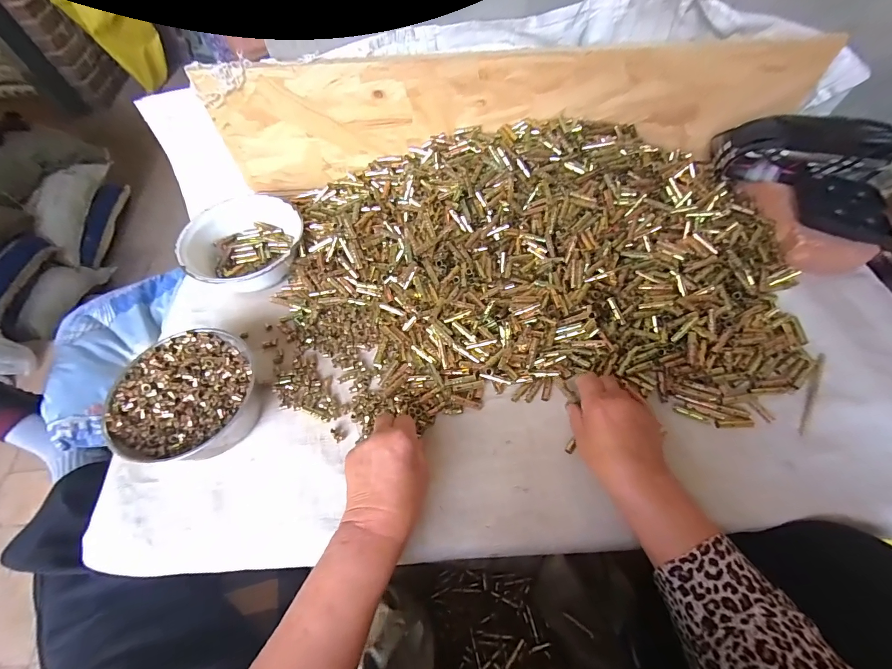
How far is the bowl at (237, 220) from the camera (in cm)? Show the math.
Opposite edges: (176, 243), (298, 243)
Physical size: about 19.0 cm
Size in pixels = 298 - 176 = 122 px
Focal length: about 380 px
Distance = focal length * physical size / size in pixels = 380 * 19.0 / 122 = 59.2 cm
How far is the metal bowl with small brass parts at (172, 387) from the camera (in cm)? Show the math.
Opposite edges: (105, 400), (261, 400)
Physical size: about 18.6 cm
Size in pixels = 261 - 105 = 156 px
Distance = focal length * physical size / size in pixels = 380 * 18.6 / 156 = 45.3 cm
